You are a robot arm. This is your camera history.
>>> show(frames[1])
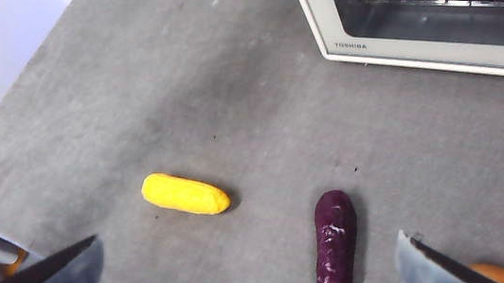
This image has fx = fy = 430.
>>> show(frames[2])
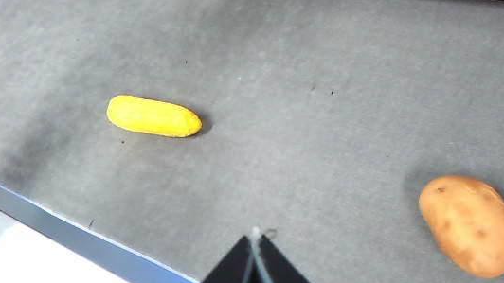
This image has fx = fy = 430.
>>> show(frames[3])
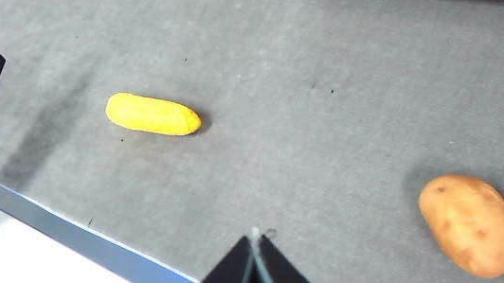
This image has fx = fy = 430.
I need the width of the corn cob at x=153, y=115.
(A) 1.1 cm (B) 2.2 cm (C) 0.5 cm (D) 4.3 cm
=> (D)
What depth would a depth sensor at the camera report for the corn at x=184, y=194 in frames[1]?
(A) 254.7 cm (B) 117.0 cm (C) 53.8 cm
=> (C)
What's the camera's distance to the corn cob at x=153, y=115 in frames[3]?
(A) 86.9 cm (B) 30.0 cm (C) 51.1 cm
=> (C)
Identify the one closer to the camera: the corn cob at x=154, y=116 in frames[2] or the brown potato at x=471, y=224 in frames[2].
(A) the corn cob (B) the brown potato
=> (B)
